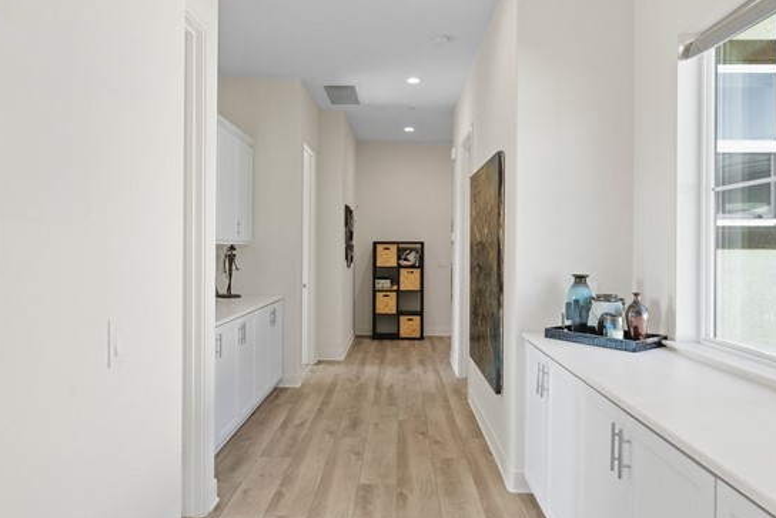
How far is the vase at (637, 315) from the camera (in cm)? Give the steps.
Endpoints: (636, 291), (636, 340)
True size ≈ 22.9 cm
Size in the image = 340 − 291 = 49 px
Focal length ≈ 520 px
Distance from the camera = focal length × true size / size in the image = 520 × 22.9 / 49 = 243.0 cm
